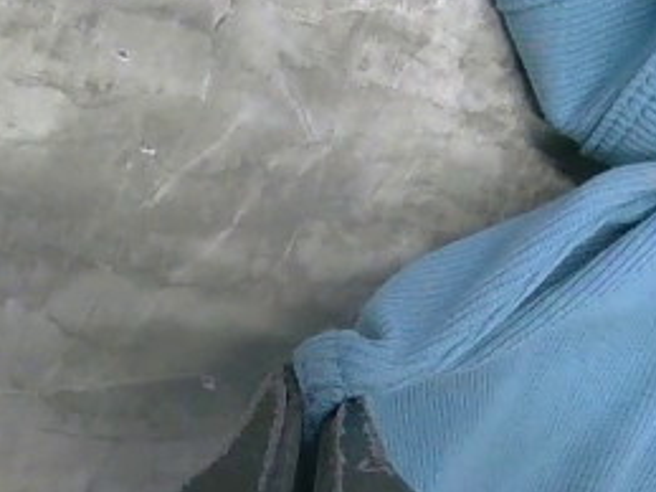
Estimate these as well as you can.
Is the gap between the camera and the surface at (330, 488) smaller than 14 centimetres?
yep
